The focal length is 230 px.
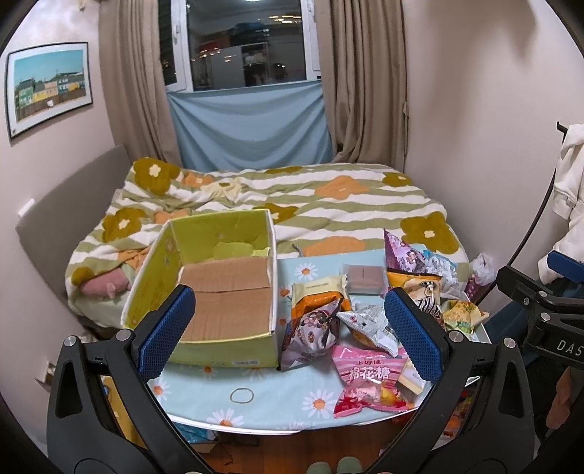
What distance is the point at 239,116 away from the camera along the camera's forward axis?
1469 mm

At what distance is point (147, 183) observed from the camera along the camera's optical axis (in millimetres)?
1071

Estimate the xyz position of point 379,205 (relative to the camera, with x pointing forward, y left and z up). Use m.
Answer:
(1.008, -0.421, 0.088)

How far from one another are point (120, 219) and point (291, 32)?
163.2 cm

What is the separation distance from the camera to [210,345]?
0.812 ft

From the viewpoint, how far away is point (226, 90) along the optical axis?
4.413 ft

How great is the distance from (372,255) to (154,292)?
491 mm

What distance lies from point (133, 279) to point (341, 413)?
825mm

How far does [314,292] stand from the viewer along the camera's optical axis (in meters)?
0.382

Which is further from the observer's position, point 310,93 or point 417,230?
point 310,93

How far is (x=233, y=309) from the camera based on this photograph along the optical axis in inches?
16.29

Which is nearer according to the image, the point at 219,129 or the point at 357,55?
the point at 357,55

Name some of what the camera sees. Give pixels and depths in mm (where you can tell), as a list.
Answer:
- flower-patterned quilt (329, 204): 1023 mm
- blue cloth (252, 124): 1514 mm
- daisy-print tabletop (204, 387): 282 mm
- dark window (245, 44)
- empty yellow-green cardboard box (219, 288): 456 mm

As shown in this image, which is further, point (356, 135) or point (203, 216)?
point (356, 135)

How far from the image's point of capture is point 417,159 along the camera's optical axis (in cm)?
130.8

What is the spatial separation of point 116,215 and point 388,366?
4.238 ft

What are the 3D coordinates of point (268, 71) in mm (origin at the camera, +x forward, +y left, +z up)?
(1335, 165, 1095)

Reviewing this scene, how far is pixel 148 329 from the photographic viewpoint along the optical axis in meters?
0.068
